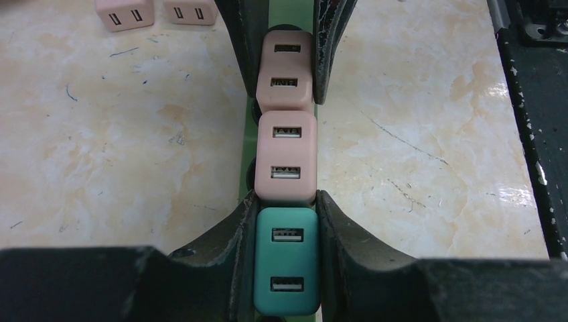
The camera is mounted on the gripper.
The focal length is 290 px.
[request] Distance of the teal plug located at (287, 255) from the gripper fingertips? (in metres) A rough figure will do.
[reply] Close to 0.04 m.
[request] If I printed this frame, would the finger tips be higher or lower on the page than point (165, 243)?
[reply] The finger tips are higher in the frame.
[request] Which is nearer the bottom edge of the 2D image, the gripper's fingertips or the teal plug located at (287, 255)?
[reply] The teal plug located at (287, 255) is nearer the bottom of the 2D image than the gripper's fingertips.
